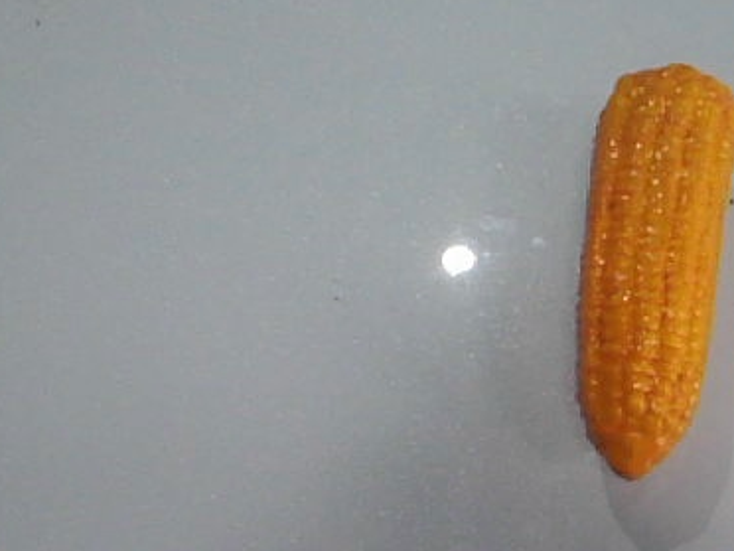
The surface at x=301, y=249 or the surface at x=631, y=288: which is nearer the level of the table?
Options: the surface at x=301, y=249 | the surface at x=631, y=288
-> the surface at x=301, y=249
